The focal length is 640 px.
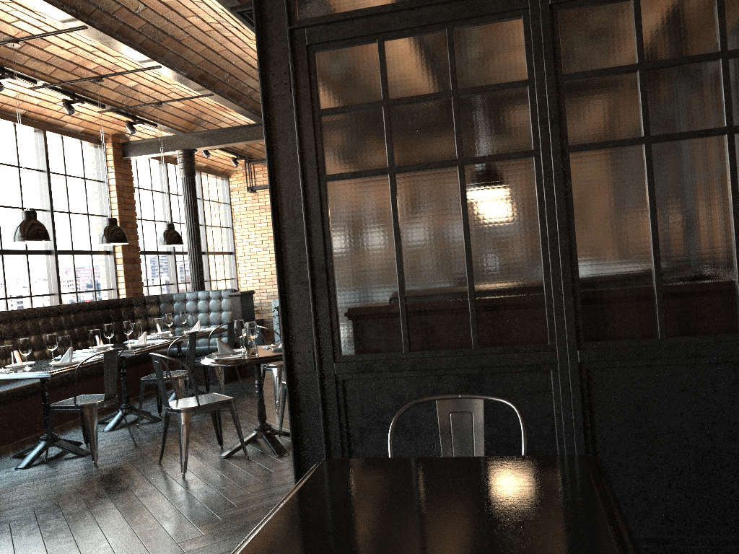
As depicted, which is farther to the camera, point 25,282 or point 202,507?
point 25,282

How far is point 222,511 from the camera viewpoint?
12.2 feet

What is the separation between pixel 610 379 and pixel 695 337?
37cm

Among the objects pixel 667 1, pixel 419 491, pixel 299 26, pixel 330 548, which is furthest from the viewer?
pixel 299 26

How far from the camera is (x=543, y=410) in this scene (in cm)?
277

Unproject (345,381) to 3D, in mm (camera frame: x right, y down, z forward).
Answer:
(-112, 483, 2967)

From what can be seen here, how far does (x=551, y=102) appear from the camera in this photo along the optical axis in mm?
2702

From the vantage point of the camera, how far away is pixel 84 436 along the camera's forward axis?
5503 mm

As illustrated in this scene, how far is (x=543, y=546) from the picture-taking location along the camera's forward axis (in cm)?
127

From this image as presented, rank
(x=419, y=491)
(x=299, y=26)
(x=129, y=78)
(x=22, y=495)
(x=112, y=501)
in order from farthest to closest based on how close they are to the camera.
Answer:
1. (x=129, y=78)
2. (x=22, y=495)
3. (x=112, y=501)
4. (x=299, y=26)
5. (x=419, y=491)

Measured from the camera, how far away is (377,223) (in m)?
2.91

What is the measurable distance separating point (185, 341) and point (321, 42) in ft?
21.5

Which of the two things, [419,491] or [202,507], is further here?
[202,507]

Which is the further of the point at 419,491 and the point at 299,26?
the point at 299,26

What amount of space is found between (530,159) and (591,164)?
0.25 meters

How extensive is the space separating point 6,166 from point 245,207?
19.8 ft

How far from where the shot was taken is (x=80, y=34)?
5.73m

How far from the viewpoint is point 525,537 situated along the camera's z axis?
1.32 metres

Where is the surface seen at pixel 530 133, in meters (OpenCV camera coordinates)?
(0.69, -0.62, 2.75)

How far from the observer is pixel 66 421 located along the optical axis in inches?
261

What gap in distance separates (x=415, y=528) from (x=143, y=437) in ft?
15.9

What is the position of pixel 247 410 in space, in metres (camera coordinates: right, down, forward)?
(-1.23, 1.35, 6.48)

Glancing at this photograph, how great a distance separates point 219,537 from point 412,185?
207 centimetres
